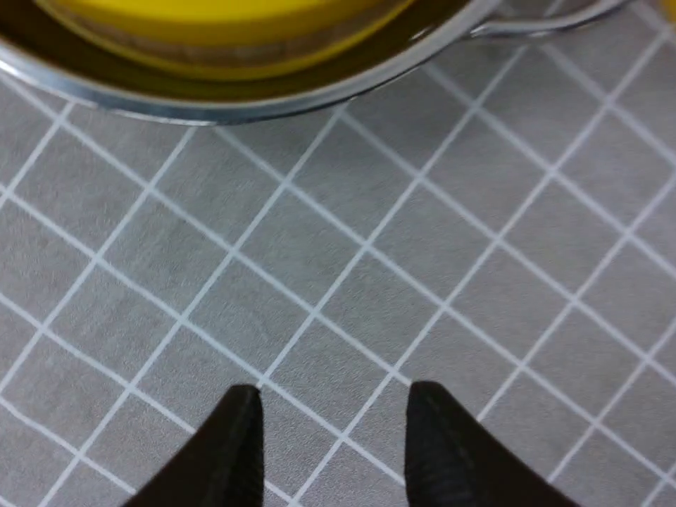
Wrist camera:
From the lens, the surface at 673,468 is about 0.108 metres away.
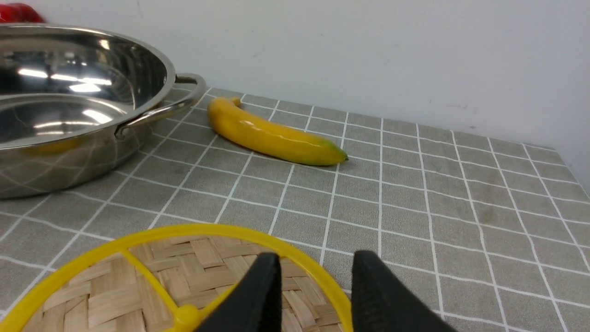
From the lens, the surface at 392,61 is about 0.474 metres away.
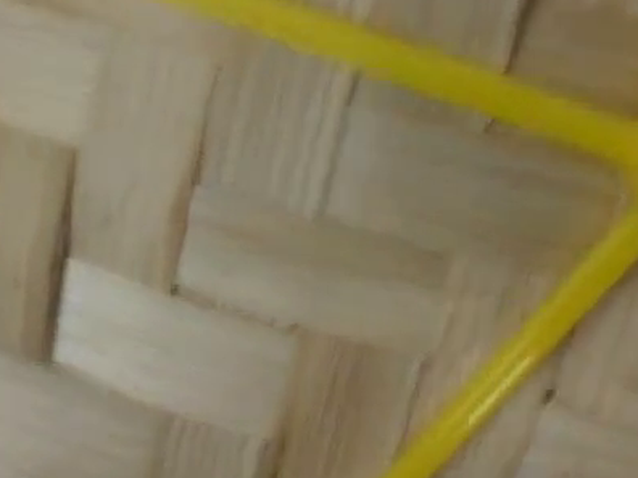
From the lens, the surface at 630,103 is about 0.148 metres away.
